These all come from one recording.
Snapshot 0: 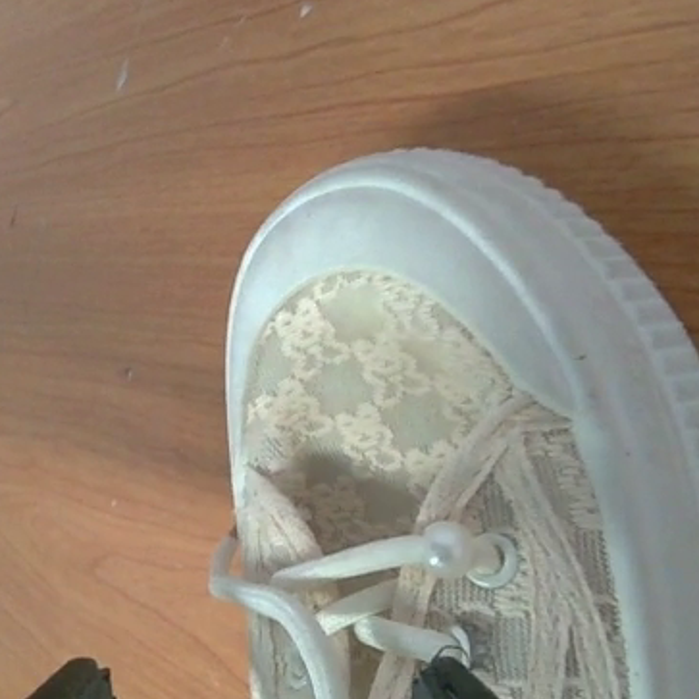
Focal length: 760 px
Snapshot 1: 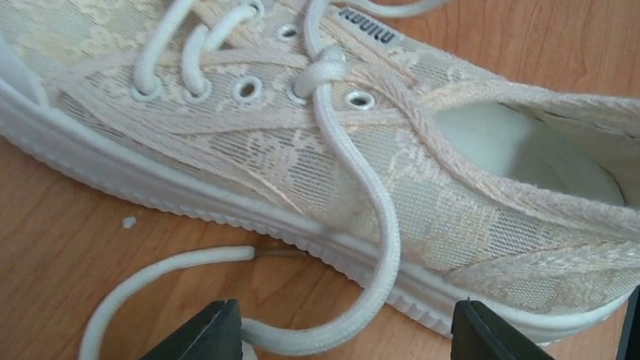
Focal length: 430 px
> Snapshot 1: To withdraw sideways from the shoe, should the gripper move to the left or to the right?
Right
